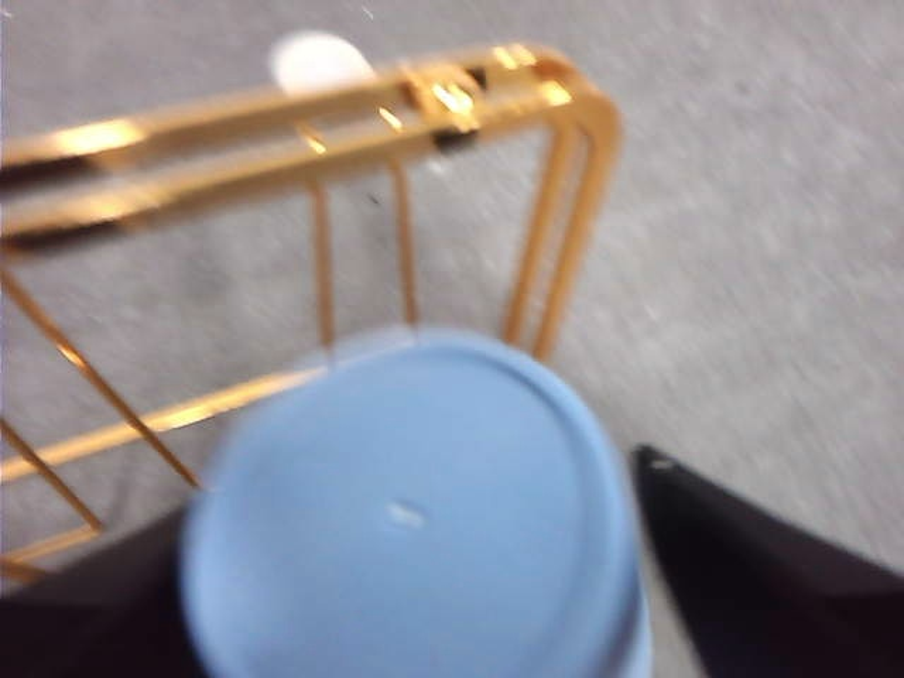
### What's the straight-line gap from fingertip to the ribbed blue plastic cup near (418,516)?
The fingertips are 5.1 cm from the ribbed blue plastic cup near (418,516).

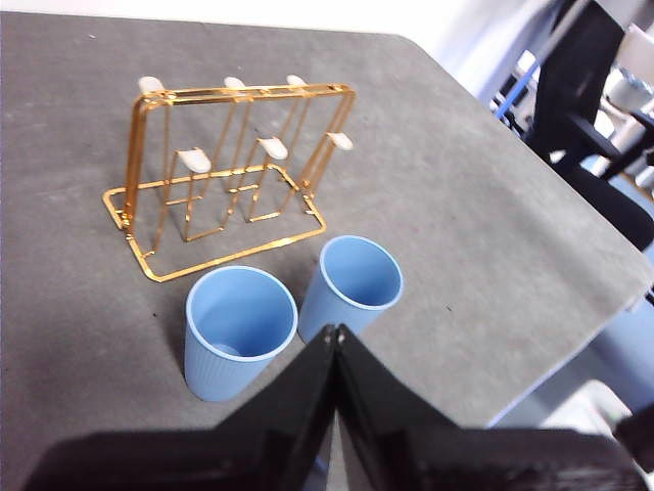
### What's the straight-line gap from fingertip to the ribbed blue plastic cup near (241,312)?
The fingertips are 28.9 cm from the ribbed blue plastic cup near (241,312).

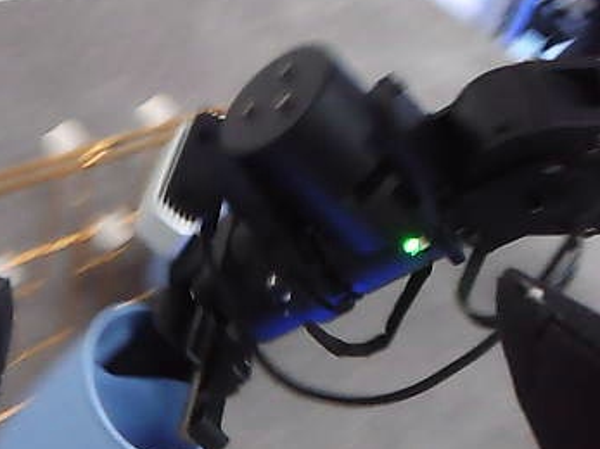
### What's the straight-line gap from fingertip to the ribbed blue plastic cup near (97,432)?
The fingertips are 30.0 cm from the ribbed blue plastic cup near (97,432).

